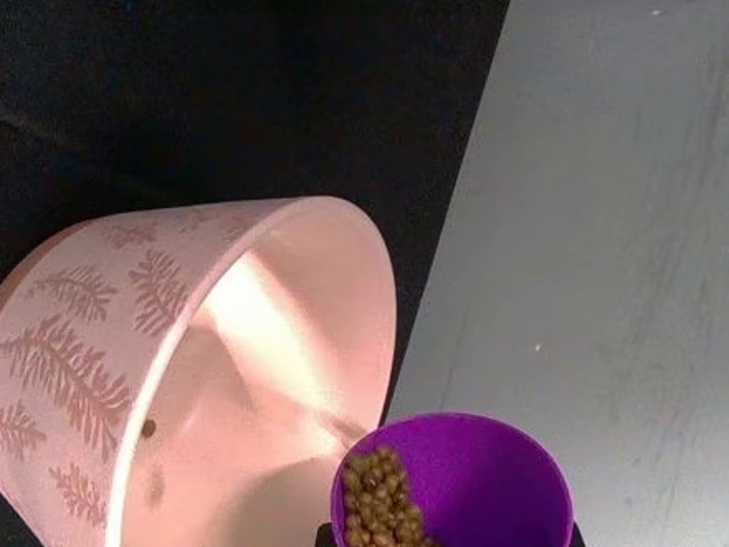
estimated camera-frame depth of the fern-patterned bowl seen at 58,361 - 152 mm.
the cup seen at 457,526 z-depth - 164 mm.
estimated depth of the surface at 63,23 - 186 mm.
